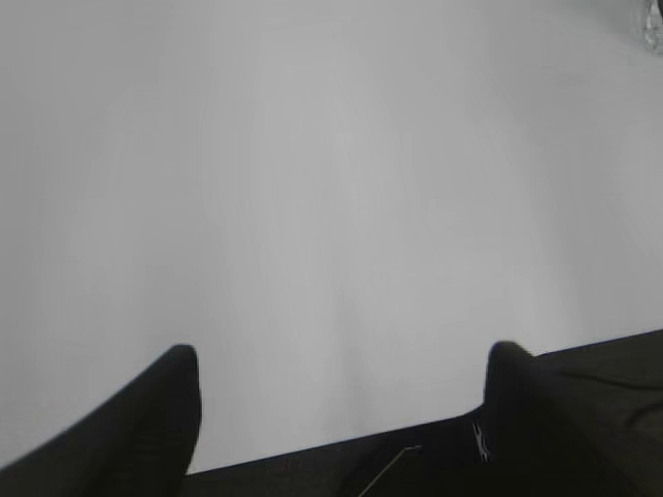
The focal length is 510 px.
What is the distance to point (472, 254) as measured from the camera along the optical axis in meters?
0.306

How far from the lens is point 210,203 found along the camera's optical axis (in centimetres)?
31.3

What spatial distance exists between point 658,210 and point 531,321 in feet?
0.358

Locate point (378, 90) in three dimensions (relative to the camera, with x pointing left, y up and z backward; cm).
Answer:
(-3.1, 9.4, -34.0)

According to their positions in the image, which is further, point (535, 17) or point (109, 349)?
point (535, 17)

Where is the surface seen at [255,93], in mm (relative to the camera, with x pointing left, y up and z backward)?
(50, 91, -338)

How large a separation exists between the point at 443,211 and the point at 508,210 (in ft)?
0.129

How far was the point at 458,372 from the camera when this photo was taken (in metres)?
0.284

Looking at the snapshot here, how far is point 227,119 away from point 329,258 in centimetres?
11.4

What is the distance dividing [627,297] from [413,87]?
0.183m

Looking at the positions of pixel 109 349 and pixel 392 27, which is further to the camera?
pixel 392 27

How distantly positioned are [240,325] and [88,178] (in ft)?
0.437

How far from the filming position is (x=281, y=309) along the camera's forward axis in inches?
11.54

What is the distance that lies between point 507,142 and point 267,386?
0.693ft

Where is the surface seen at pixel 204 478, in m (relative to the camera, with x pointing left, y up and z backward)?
(0.067, -0.130, -0.271)

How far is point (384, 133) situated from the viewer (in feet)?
1.084

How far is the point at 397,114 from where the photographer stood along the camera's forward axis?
1.099 ft

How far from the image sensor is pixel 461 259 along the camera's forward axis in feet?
1.000

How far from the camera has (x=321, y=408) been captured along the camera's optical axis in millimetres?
277

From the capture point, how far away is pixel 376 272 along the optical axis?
0.301 metres
